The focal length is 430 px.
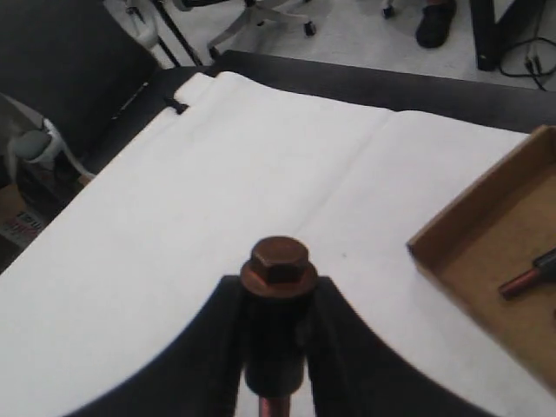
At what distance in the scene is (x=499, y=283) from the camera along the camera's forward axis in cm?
32.6

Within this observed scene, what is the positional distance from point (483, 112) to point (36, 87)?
4.341 feet

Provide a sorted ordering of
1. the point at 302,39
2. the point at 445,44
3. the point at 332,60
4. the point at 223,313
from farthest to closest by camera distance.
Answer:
the point at 302,39, the point at 332,60, the point at 445,44, the point at 223,313

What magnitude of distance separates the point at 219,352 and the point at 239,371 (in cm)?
3.1

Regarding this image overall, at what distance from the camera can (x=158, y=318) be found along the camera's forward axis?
45.5 cm

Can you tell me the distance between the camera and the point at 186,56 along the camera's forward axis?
96.48 inches

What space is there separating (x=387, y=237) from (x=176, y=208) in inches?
11.20

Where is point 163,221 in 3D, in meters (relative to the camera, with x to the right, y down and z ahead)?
(-0.149, 0.039, 0.550)

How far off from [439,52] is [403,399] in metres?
1.745

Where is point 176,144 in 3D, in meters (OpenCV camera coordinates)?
(-0.155, -0.069, 0.643)

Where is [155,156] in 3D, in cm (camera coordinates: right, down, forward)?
(-18.9, -5.1, 64.9)

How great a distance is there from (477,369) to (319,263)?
6.20 inches

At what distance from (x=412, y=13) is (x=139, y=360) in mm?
1823

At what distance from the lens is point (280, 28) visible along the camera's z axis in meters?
2.274

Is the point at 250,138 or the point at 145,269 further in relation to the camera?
the point at 250,138

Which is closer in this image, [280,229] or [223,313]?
[223,313]

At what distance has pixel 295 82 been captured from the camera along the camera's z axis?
0.612m

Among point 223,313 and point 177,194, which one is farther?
point 177,194

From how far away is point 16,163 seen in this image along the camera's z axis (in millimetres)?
1733

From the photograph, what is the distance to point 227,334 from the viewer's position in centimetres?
8.7

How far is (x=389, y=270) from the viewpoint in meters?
0.373

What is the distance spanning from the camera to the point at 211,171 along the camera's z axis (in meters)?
0.569

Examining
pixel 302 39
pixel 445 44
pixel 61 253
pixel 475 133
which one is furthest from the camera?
pixel 302 39
